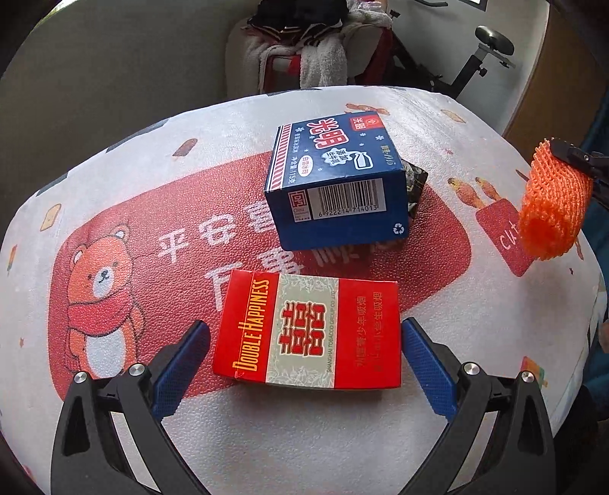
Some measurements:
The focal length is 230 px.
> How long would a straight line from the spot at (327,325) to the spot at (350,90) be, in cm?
It comes to 36.7 cm.
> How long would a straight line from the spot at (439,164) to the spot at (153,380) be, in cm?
It comes to 28.7 cm.
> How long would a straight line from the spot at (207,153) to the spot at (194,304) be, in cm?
It comes to 15.7 cm.
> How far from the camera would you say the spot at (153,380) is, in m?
The depth is 0.062 m.
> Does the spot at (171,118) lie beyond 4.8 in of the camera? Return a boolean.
True
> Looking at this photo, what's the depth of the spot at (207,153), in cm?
20.8 cm.
